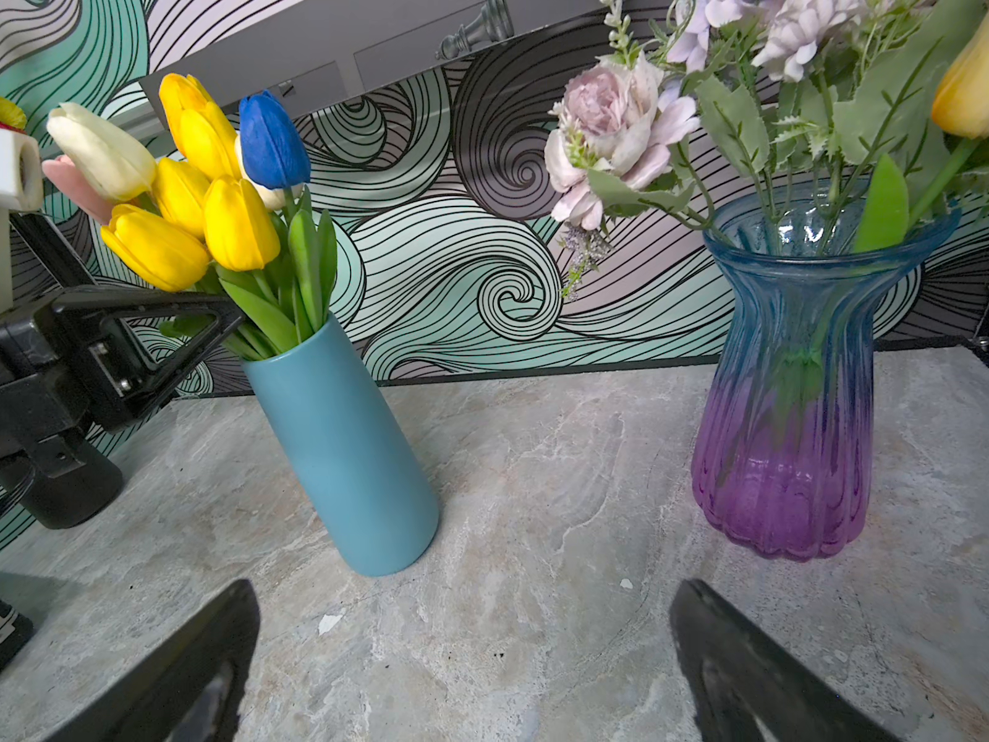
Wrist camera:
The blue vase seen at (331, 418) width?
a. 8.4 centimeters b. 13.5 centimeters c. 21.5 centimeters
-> a. 8.4 centimeters
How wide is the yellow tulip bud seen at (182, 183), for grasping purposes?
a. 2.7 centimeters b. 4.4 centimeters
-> a. 2.7 centimeters
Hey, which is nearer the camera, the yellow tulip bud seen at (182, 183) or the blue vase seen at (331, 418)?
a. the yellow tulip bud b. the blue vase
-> a. the yellow tulip bud
